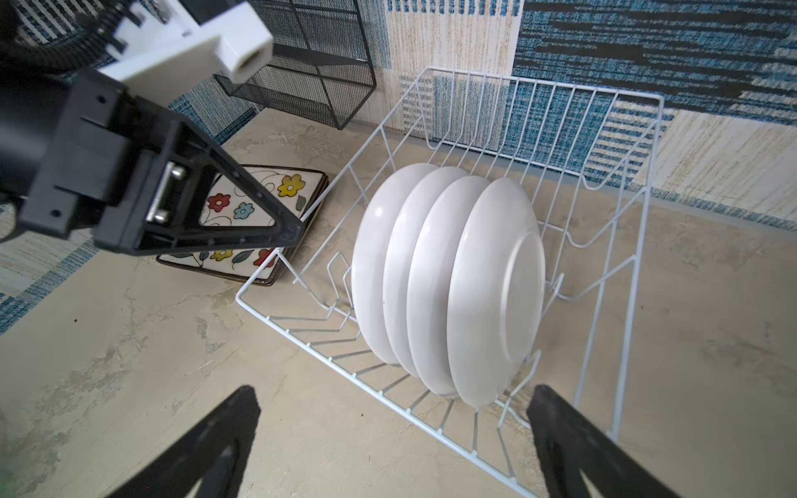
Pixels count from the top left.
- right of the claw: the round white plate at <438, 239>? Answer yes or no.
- yes
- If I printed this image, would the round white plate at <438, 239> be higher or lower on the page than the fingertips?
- In the image, the round white plate at <438, 239> appears higher than the fingertips.
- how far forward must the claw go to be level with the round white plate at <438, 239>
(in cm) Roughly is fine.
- The round white plate at <438, 239> is 13 centimeters ahead.
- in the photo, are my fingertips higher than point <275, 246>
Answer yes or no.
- No.
